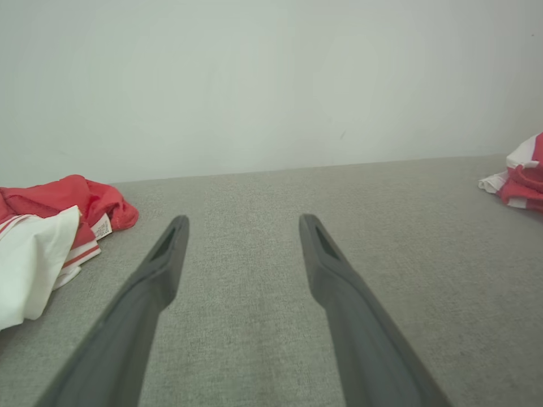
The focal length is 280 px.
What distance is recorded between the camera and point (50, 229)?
0.20m

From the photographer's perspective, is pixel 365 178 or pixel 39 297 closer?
pixel 39 297

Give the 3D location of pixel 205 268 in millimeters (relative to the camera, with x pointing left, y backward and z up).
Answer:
(58, -238, -58)

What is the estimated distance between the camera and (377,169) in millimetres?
437

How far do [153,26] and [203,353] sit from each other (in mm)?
512

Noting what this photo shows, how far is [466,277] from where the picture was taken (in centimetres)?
24.2

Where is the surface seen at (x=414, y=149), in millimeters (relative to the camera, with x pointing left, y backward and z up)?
(-327, -671, 124)

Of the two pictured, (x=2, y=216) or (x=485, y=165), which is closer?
(x=2, y=216)

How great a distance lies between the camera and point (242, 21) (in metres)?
0.48

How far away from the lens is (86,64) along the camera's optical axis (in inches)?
17.82

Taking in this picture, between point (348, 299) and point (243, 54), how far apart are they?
1.722 ft

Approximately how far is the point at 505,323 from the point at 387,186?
0.677 ft

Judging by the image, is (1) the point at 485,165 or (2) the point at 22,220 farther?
(1) the point at 485,165

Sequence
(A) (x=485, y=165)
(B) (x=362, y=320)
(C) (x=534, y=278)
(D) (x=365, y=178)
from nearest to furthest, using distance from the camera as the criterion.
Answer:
1. (B) (x=362, y=320)
2. (C) (x=534, y=278)
3. (D) (x=365, y=178)
4. (A) (x=485, y=165)

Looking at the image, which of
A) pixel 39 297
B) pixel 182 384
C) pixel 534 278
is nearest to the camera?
pixel 182 384

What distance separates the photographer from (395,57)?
0.57 m

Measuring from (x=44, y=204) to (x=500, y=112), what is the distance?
0.88 meters

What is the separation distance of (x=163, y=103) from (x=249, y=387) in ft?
1.64

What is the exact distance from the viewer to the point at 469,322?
8.11 inches

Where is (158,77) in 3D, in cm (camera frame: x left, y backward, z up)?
(20.5, -48.8, 23.1)

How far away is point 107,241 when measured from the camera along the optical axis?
269 millimetres

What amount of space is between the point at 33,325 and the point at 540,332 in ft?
1.23

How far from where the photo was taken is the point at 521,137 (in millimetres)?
709
